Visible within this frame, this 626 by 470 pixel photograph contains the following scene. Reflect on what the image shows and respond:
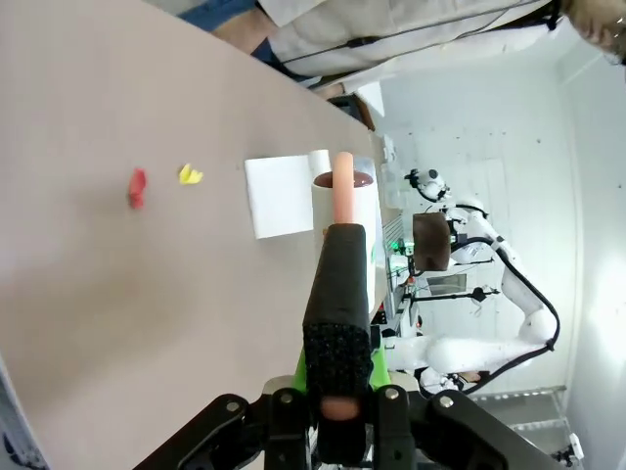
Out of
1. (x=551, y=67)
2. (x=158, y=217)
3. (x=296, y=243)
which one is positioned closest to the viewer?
(x=158, y=217)

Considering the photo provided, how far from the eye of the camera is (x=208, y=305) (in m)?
0.351

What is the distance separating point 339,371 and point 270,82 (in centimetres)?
52.5

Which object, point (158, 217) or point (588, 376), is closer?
point (158, 217)

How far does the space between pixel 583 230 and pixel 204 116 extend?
3.944 metres

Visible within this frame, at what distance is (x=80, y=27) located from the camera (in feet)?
0.682

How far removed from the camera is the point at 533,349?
0.924 meters

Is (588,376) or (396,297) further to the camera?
(588,376)

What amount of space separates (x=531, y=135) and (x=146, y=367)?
400.7 cm

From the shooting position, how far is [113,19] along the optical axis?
0.788ft

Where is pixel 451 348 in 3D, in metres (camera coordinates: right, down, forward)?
(0.424, 0.333, 1.005)

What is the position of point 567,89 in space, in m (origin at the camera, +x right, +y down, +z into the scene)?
(2.671, -1.578, 2.813)

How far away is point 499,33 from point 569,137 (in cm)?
346.9

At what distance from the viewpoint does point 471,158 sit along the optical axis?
3468mm

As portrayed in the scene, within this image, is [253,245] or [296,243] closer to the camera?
[253,245]

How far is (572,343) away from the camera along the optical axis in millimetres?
3210

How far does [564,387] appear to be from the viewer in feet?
10.663

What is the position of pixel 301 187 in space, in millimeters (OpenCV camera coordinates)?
(-16, -69, 465)

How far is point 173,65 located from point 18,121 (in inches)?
7.53

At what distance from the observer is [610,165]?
7.333 feet

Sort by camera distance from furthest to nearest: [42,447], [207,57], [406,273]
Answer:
[406,273] > [207,57] > [42,447]

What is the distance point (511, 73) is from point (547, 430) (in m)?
3.915

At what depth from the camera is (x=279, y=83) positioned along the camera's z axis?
1.831 ft
